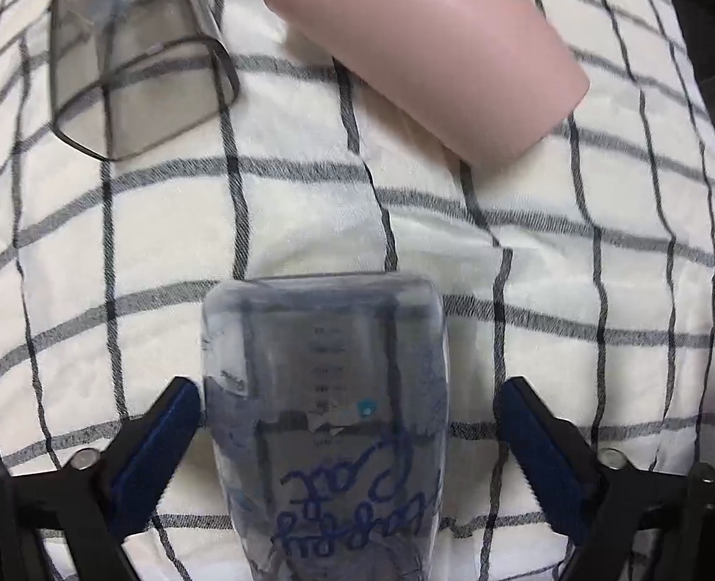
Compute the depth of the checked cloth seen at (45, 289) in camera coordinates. 134 millimetres
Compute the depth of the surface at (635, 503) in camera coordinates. 51 millimetres
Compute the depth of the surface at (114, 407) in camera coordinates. 138 millimetres
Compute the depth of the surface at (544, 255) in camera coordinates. 149 millimetres
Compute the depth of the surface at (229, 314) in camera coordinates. 93 millimetres
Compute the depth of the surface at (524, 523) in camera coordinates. 156 millimetres
